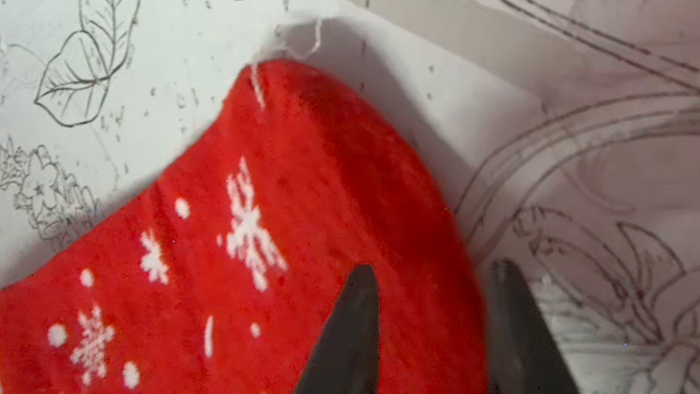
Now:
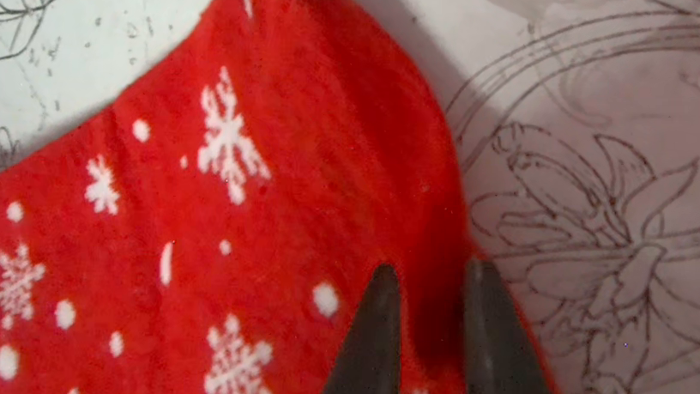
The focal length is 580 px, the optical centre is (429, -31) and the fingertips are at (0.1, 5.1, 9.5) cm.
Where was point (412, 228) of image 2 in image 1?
[431, 320]
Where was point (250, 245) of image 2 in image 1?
[276, 331]
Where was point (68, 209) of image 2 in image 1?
[128, 277]
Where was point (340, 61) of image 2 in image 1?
[340, 158]
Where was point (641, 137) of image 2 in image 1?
[667, 228]
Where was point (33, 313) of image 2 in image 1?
[106, 372]
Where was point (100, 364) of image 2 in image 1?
out of view
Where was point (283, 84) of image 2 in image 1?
[291, 180]
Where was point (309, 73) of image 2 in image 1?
[312, 170]
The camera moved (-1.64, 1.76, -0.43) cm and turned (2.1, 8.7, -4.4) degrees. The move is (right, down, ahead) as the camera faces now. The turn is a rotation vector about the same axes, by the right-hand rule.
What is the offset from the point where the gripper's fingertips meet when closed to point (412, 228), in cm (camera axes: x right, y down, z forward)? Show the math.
Match in image 1: (431, 320)
Lens distortion: small
Without the rotation = (431, 320) rotated by (-2.1, -8.7, 4.4) degrees = (312, 351)
Disparity in y = 351 - 228 = 123 px
Pixels from centre = 351 - (-31) = 382 px
Depth = (focal length * move down - pixels from centre * move ahead) / disparity = (580 * 1.76 - 382 * (-0.43)) / 123 = (1020.8 - (-164.26)) / 123 = 1185.06 / 123 = 9.6 cm
Right of the camera ~ -0.3 cm
Down from the camera ~ 4.0 cm
Offset = (right, down, depth) - fingertips = (-0.3, 4.0, 9.6) - (0.1, 5.1, 9.5) = (-0.4, -1.1, 0.1) cm
Between the fingers? maybe
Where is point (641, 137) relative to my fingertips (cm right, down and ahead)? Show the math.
Match in image 1: (667, 228)
Lens distortion: small
Without the rotation = (667, 228) rotated by (-2.1, -8.7, 4.4) degrees = (552, 255)
Disparity in y = 255 - 137 = 118 px
Pixels from centre = 255 - (-31) = 286 px
Depth = (focal length * move down - pixels from centre * move ahead) / disparity = (580 * 1.76 - 286 * (-0.43)) / 118 = (1020.8 - (-122.98)) / 118 = 1143.78 / 118 = 9.7 cm
Right of the camera ~ 3.5 cm
Down from the camera ~ 2.6 cm
Offset = (right, down, depth) - fingertips = (3.5, 2.6, 9.7) - (0.1, 5.1, 9.5) = (3.4, -2.5, 0.2) cm
Between the fingers? no
